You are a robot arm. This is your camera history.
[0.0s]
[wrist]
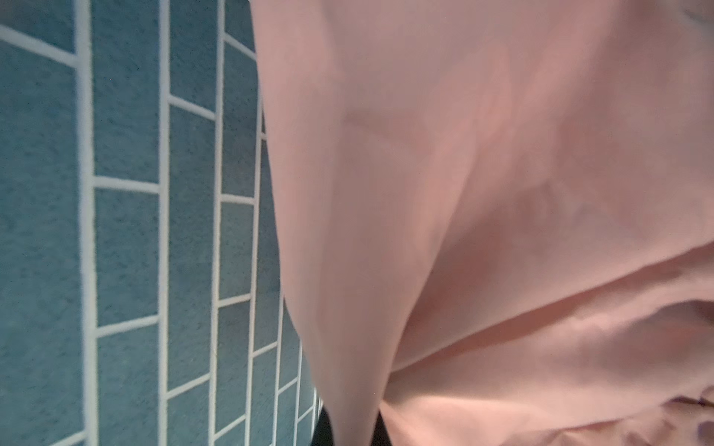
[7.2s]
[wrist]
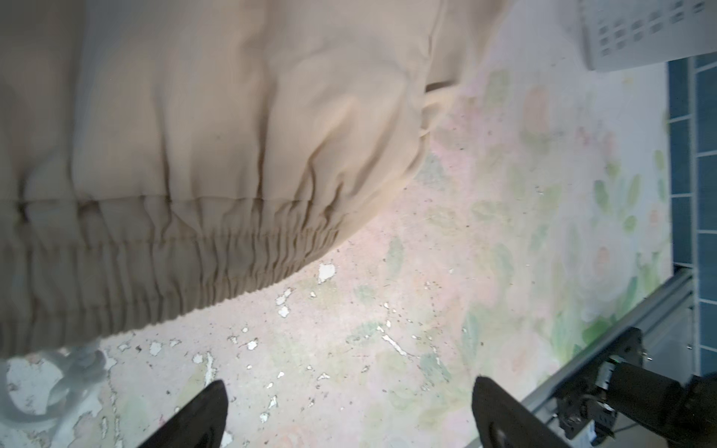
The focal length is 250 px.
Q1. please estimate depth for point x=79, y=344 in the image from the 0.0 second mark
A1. Maybe 6.5 inches.

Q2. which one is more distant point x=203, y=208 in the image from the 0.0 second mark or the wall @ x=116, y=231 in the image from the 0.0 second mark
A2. Point x=203, y=208 in the image from the 0.0 second mark sits farther back.

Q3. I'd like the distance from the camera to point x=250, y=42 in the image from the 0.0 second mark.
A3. Looks like 9.2 inches.

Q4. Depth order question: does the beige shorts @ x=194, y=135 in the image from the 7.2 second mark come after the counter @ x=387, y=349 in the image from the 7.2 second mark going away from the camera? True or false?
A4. false

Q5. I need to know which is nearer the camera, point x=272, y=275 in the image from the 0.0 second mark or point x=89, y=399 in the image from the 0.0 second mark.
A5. Point x=89, y=399 in the image from the 0.0 second mark sits closer.

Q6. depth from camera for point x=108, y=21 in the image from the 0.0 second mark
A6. About 6.3 inches.

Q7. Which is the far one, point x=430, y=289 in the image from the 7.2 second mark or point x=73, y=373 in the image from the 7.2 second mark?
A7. I'd go with point x=430, y=289 in the image from the 7.2 second mark.

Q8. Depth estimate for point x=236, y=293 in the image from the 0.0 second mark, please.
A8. Somewhere near 10.3 inches.

